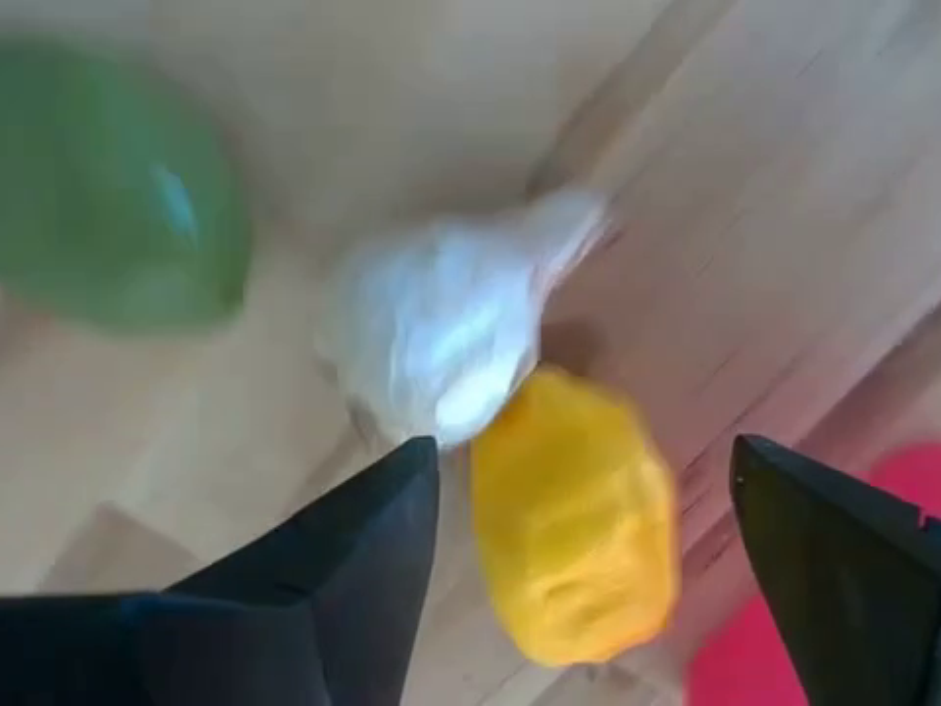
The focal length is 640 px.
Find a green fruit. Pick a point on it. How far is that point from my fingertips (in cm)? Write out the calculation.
Where the fingertips would meet: pixel (600, 463), depth: about 10.9 cm
Green fruit: pixel (75, 189), depth: about 9.9 cm
Ahead = object depth - fingertip depth = 9.9 - 10.9 = -1.0 cm
Right of the fingertips: about -8.3 cm
Down from the fingertips: about -4.4 cm
Total distance = sqrt(ahead^2 + right^2 + down^2) = sqrt((-1.0)^2 + (-8.3)^2 + (-4.4)^2) = 9.4 cm
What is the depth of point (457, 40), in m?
0.132
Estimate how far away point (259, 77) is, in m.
0.132
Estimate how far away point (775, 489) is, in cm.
9.0
